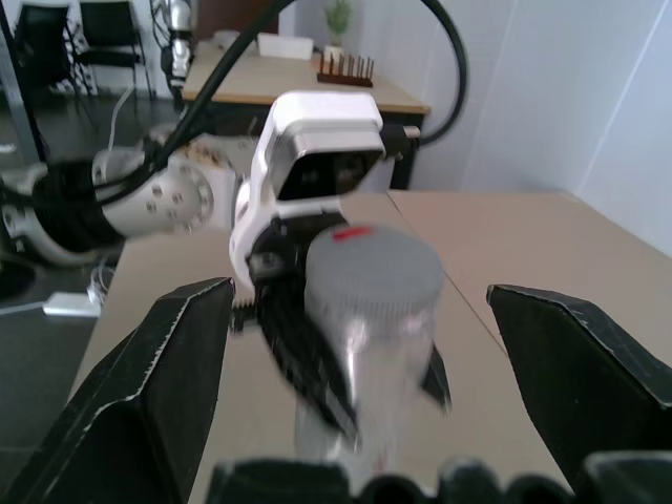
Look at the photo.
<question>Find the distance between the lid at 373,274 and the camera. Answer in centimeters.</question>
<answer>about 13.5 centimeters</answer>
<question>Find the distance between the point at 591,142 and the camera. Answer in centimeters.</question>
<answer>about 77.7 centimeters</answer>
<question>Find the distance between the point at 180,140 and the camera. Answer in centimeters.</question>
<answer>about 19.8 centimeters</answer>
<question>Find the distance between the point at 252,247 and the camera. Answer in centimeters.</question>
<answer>about 19.3 centimeters</answer>
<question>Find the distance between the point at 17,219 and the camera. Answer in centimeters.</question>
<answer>about 25.2 centimeters</answer>
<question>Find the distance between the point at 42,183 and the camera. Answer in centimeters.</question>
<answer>about 25.1 centimeters</answer>
